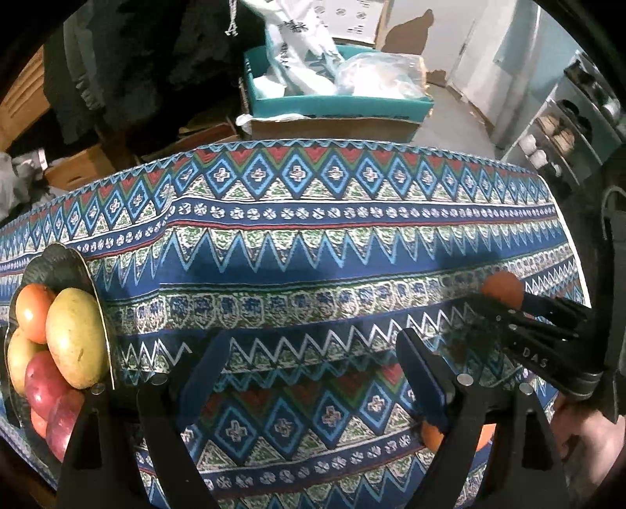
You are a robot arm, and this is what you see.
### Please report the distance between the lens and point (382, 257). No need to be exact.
Close to 8 in.

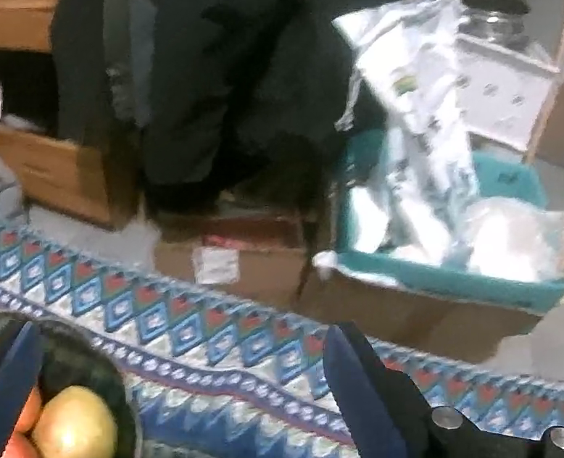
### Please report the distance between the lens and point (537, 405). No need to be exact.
Close to 15 in.

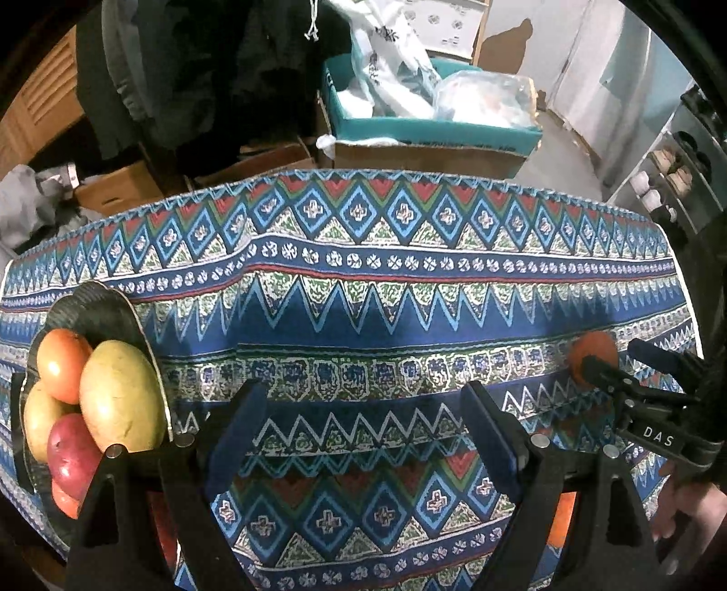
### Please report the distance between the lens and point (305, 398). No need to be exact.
Close to 6 in.

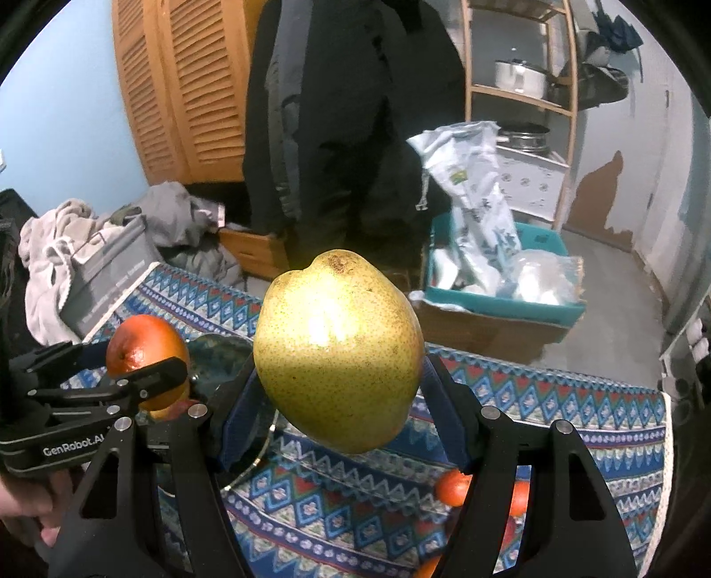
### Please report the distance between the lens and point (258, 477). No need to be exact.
Close to 10 in.

